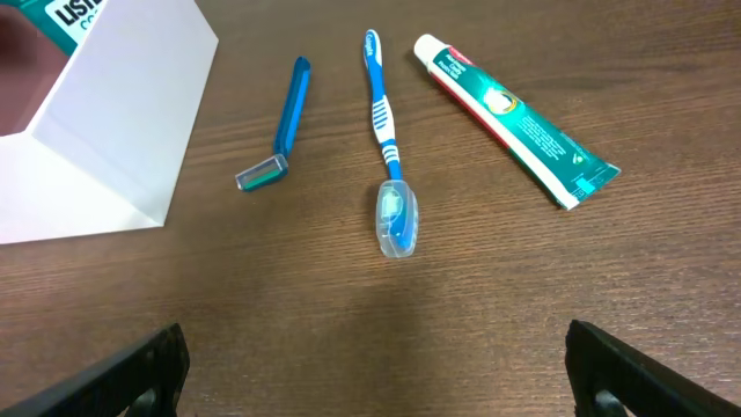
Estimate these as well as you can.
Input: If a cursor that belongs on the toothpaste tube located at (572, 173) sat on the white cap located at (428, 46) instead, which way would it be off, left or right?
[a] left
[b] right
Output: a
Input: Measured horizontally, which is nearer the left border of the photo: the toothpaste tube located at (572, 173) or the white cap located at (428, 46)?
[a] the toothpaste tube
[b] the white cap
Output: b
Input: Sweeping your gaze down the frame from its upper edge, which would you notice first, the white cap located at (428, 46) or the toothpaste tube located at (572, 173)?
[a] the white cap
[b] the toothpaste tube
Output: a
